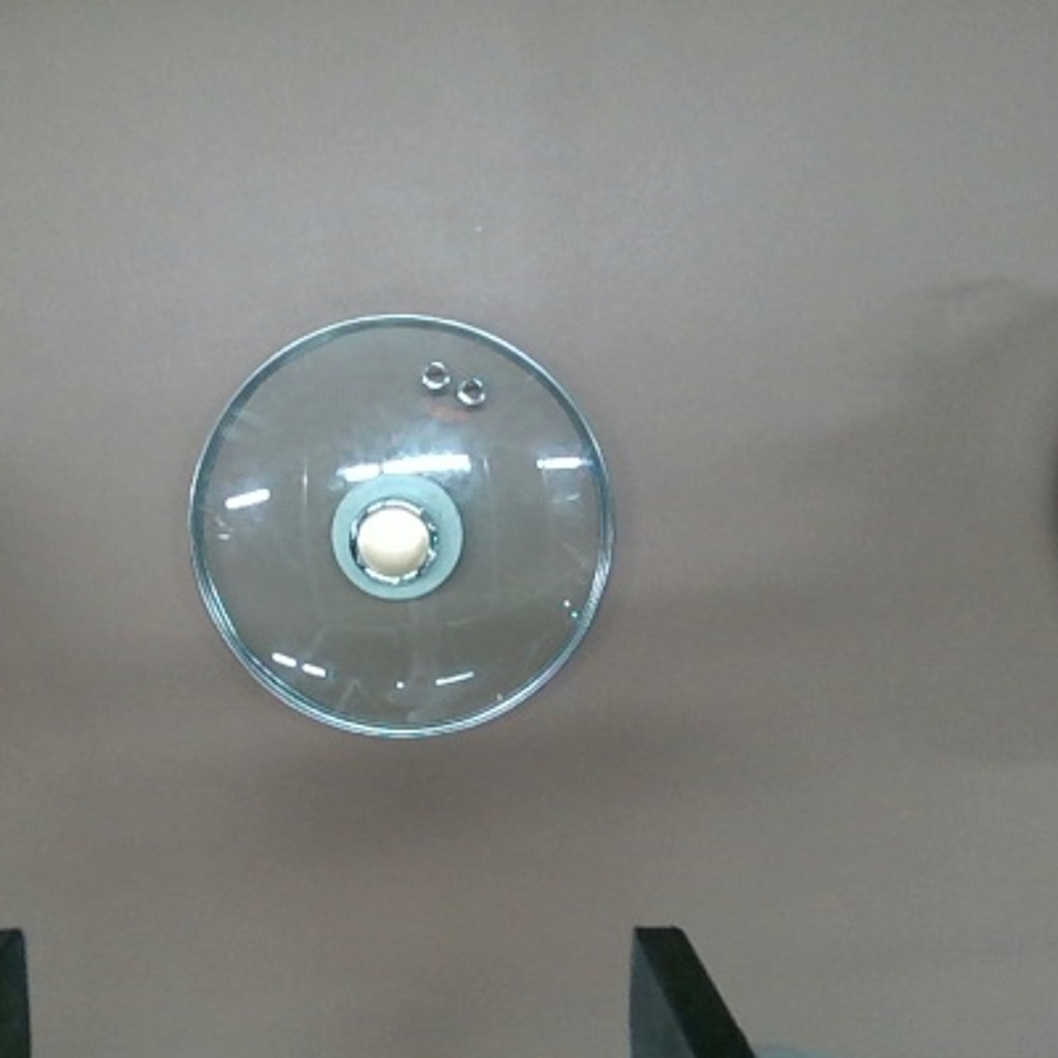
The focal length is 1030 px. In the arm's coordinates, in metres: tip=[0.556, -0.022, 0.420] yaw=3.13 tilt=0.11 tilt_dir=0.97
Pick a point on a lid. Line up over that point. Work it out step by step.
Lid: at (403, 525)
Spot straight below the gripper: (420, 554)
Gap right in the image: about -0.009 m
Gap up in the image: about 0.016 m
Image right, in the arm's axes = (cos(yaw), sin(yaw)) = (cos(3.13), sin(3.13)) = (-1.000, 0.012)
Image up, in the arm's axes = (-sin(yaw), cos(yaw)) = (-0.012, -1.000)
Move = gap right * image right + gap up * image up = -0.009 * (-1.000, 0.012) + 0.016 * (-0.012, -1.000) = (0.009, -0.016) m
Target = tip + move = (0.556, -0.022) + (0.009, -0.016) = (0.565, -0.038) m
Length of the move = sqrt(0.009^2 + (-0.016)^2) = 0.018 m
Lined up to begin with (within 0.02 m)? 0.018 < 0.02, so yes
